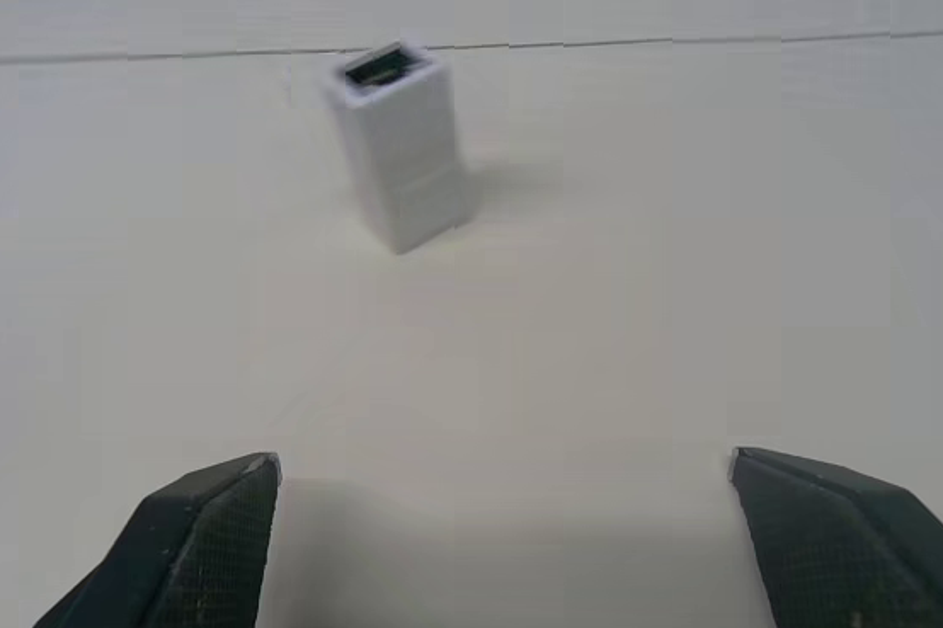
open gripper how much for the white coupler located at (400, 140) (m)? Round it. approx. 0.02 metres
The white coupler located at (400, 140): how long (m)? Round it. approx. 0.04 metres
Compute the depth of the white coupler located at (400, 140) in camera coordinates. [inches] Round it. approx. 5 inches
